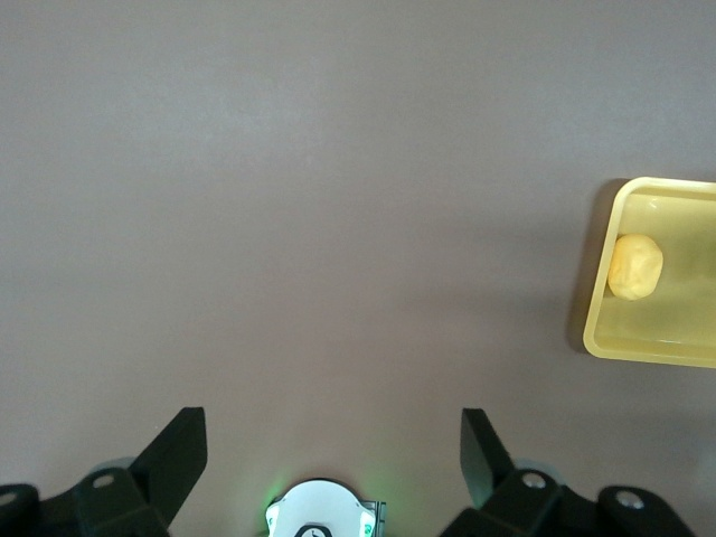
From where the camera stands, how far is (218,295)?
667 mm

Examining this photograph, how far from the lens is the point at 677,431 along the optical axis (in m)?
0.681

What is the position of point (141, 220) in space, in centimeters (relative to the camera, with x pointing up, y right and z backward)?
(7.8, -32.9, -64.5)

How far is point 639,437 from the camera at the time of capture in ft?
2.255

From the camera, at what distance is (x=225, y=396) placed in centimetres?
70.8

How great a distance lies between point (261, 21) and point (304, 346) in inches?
18.25

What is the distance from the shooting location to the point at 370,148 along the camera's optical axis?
1.982ft

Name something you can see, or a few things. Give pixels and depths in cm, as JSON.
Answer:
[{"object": "tray", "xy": [599, 326], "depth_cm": 65.0}]

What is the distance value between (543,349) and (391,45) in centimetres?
49.1

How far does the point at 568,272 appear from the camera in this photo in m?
0.633

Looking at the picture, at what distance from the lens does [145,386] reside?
0.711 m

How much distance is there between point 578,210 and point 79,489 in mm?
647

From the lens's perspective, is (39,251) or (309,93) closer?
(309,93)

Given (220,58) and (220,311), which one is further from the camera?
(220,311)

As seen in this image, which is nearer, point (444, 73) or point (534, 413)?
point (444, 73)

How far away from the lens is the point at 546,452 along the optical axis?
0.702 metres

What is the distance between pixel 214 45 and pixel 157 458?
1.983 feet

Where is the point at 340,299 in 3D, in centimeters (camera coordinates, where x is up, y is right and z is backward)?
(-3.9, -3.1, -65.8)
